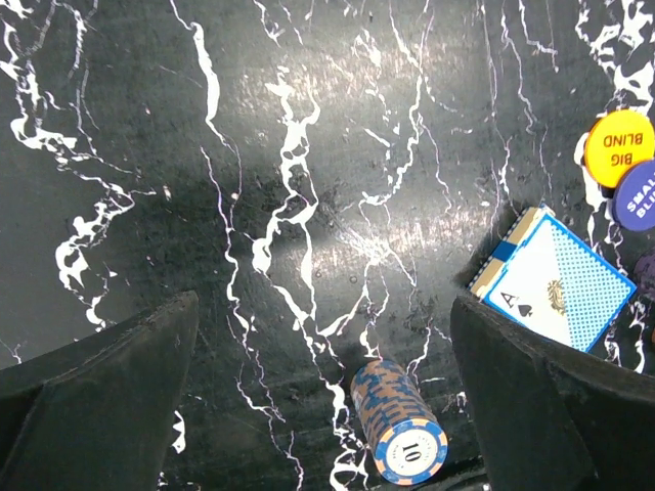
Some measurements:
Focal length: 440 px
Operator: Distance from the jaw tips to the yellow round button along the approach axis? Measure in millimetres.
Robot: 151
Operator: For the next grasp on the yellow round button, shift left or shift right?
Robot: right
